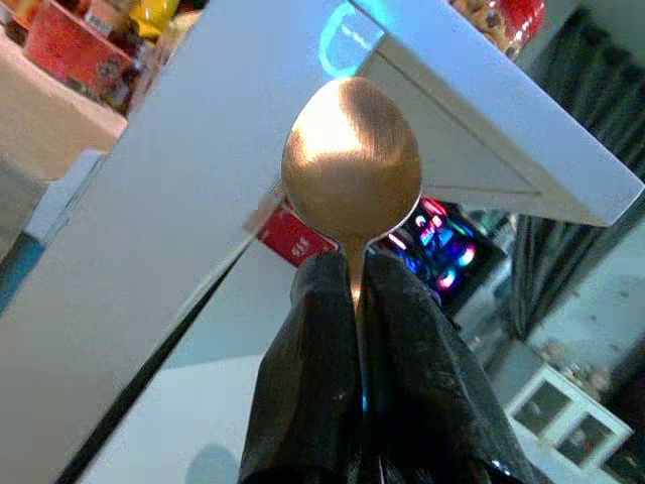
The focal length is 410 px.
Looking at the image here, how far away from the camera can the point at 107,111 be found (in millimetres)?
559

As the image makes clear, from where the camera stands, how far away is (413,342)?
65 millimetres

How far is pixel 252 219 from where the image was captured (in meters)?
0.262

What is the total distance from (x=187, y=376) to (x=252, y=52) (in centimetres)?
24.2

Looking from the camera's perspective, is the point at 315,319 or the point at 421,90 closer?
the point at 315,319

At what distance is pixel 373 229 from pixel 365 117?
33 millimetres

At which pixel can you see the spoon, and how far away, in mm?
(350, 171), 114 mm

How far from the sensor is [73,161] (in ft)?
0.911

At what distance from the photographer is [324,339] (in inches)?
2.56

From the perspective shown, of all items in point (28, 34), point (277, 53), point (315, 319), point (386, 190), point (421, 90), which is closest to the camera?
point (315, 319)

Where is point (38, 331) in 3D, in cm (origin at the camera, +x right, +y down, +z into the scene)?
(-18.8, 5.8, 26.7)

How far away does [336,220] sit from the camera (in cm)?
11.3

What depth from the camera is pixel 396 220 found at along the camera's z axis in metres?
0.114

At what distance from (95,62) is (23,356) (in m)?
0.458

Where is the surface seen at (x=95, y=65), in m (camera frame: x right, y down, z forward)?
(-0.322, -0.250, 0.566)

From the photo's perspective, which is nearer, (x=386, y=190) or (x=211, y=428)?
(x=386, y=190)

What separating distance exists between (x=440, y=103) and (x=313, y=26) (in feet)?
0.374

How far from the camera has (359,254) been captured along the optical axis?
111 millimetres
